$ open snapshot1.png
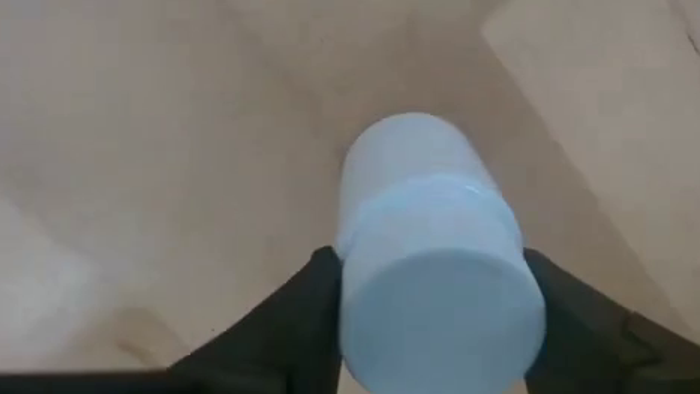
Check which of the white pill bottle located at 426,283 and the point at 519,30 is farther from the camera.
the point at 519,30
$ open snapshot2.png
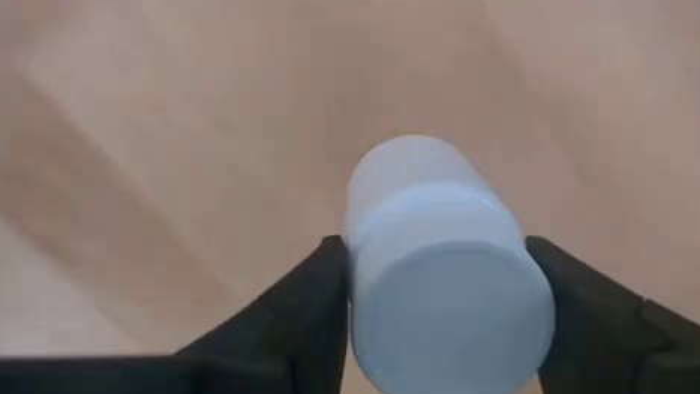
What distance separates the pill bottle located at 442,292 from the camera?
~0.081 m
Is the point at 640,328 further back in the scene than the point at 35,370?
yep
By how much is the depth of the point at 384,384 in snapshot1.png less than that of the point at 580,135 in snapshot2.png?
0.110 m
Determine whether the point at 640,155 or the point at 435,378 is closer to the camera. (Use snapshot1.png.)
the point at 435,378
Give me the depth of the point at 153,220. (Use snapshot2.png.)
~0.209 m
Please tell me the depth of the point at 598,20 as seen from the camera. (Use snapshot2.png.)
~0.186 m
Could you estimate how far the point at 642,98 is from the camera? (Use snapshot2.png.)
~0.195 m
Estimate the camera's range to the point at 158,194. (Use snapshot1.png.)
~0.170 m
